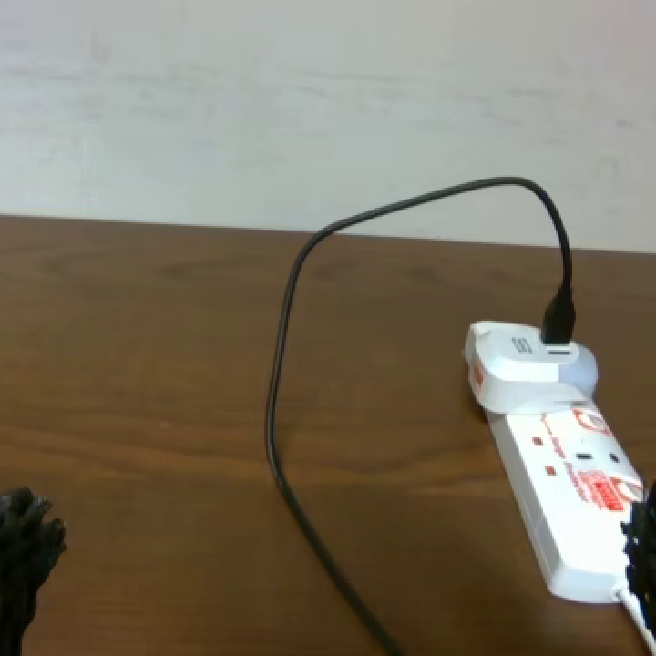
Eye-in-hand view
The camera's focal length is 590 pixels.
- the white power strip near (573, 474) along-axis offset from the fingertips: 17.3 cm
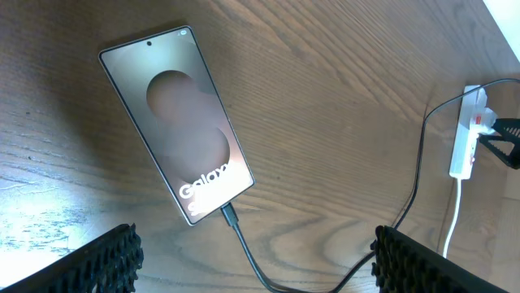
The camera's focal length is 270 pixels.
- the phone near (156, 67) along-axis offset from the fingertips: 15.1 cm
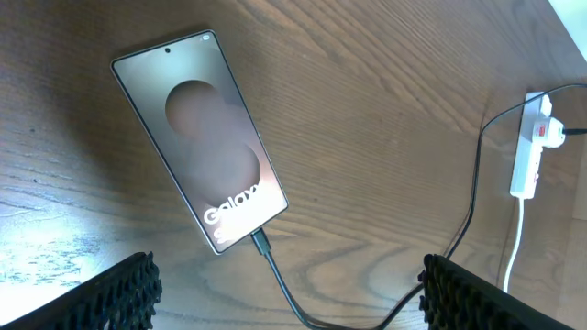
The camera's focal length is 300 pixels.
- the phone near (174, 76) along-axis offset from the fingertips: 15.1 cm
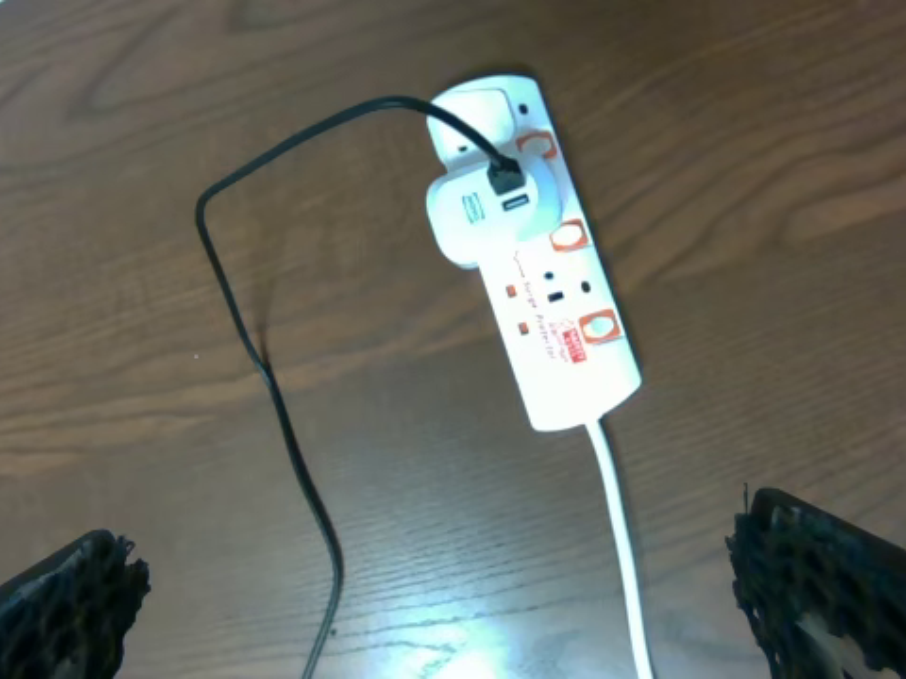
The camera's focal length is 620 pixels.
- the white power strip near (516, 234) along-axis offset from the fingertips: 23.7 cm
